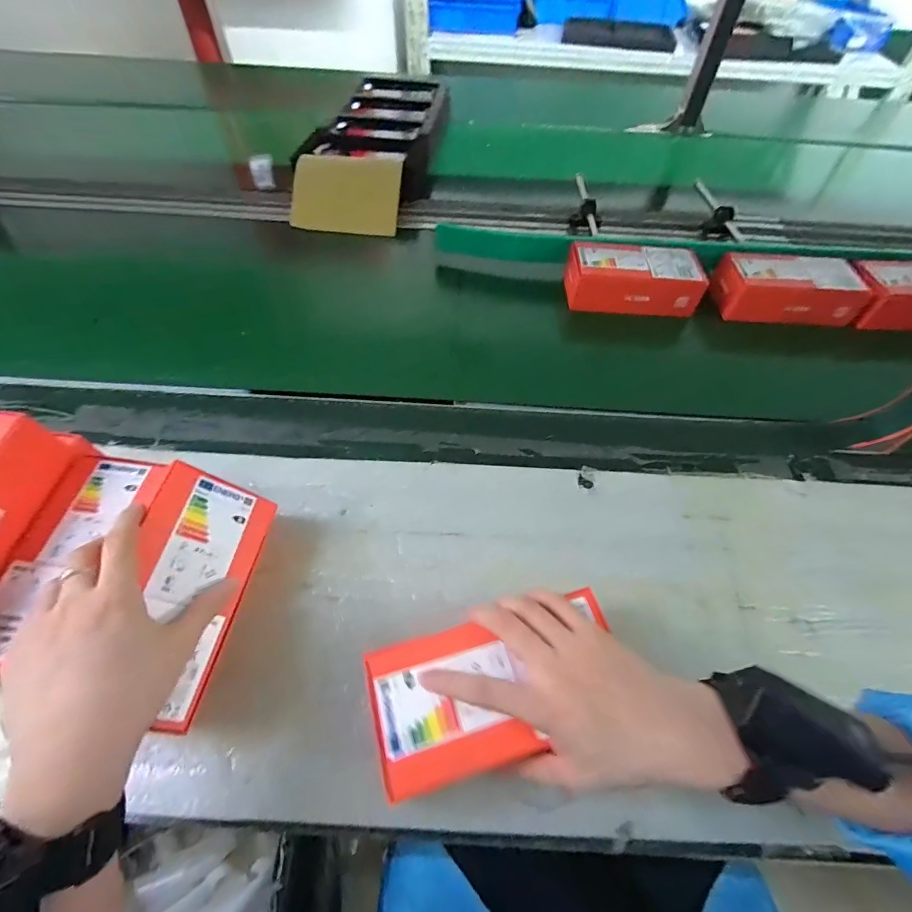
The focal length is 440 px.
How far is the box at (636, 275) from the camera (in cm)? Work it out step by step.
Edge pixels: (563, 275), (708, 286)
Physical span ~ 21.5 cm
Span in pixels = sqrt((708 - 563)**2 + (286 - 275)**2) = 145 px
Depth = focal length * physical span / span in pixels = 440 * 21.5 / 145 = 65.2 cm
